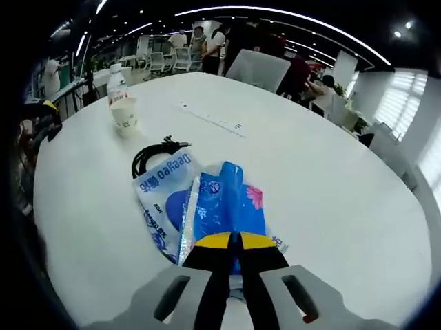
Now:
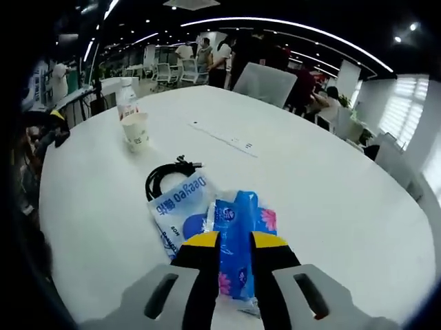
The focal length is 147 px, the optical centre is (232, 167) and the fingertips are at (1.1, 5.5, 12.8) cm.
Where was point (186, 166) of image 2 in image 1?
[173, 146]
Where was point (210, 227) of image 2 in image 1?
[194, 201]
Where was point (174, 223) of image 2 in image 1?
[157, 200]
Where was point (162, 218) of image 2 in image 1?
[146, 195]
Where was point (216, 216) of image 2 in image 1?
[201, 189]
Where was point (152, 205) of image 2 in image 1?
[136, 183]
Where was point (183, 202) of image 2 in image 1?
[167, 179]
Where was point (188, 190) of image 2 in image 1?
[172, 166]
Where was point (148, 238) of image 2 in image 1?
[134, 221]
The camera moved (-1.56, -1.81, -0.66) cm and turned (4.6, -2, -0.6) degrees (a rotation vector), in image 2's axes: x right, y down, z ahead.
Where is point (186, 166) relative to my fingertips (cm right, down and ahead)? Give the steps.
Same point in image 1: (173, 146)
Lens distortion: small
Without the rotation = (173, 146) rotated by (-4.6, 2, 0.6) degrees = (179, 158)
Disparity in y = 158 − 166 = -8 px, too small to triangulate
Estimated depth ≈ 29.2 cm
Right of the camera ≈ -9.4 cm
Down from the camera ≈ -0.2 cm
Offset = (right, down, depth) − fingertips = (-9.4, -0.2, 29.2) − (1.1, 5.5, 12.8) = (-10.5, -5.7, 16.4) cm
Would the fingertips close on that exact spot? no
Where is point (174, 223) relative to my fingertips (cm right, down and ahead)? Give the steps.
Same point in image 1: (157, 200)
Lens distortion: too large to triangulate
Estimated depth ≈ 19.0 cm
Right of the camera ≈ -8.4 cm
Down from the camera ≈ 8.0 cm
Offset = (right, down, depth) − fingertips = (-8.4, 8.0, 19.0) − (1.1, 5.5, 12.8) = (-9.5, 2.5, 6.2) cm
Would the fingertips close on that exact spot? no
